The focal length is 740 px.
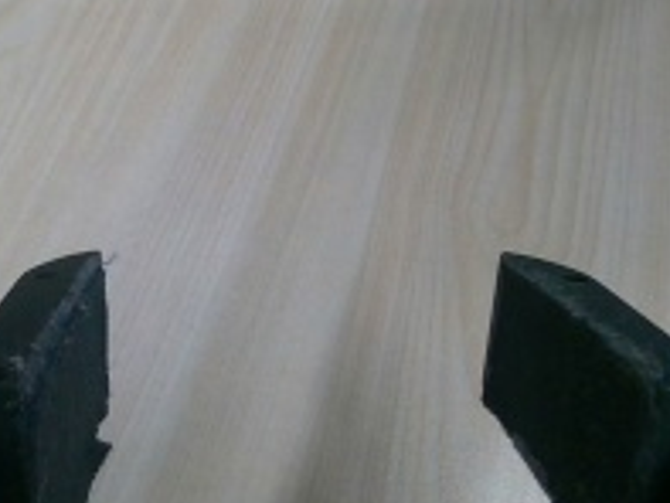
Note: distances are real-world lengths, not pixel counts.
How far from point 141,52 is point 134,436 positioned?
0.132 m

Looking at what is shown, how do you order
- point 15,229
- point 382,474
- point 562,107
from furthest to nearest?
point 562,107 → point 15,229 → point 382,474

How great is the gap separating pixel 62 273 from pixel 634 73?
0.206 m

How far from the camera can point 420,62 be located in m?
0.241

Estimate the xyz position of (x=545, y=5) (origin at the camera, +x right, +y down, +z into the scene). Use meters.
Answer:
(0.070, -0.083, 0.261)

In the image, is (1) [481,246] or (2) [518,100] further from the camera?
(2) [518,100]

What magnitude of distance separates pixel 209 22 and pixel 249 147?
61mm

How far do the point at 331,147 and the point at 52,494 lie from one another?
0.156m

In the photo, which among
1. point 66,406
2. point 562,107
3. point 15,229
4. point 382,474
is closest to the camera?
point 66,406

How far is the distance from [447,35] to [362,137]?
5.5cm

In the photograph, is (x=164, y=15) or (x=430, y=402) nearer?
(x=430, y=402)

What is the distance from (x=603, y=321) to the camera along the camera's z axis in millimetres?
89

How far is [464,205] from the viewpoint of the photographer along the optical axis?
0.678 ft

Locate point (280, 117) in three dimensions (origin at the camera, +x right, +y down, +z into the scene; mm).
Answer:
(-17, -40, 223)

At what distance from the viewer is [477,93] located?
23.4 centimetres

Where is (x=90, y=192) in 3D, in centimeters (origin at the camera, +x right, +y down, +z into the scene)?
(-6.9, -1.7, 20.1)

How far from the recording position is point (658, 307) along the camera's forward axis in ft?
0.630

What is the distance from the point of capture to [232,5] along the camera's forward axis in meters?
0.253

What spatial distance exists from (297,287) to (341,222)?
0.079 ft

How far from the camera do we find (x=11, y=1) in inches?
9.80

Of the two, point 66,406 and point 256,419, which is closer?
point 66,406

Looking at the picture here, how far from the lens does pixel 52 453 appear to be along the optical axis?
0.073m

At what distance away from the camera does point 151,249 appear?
191mm
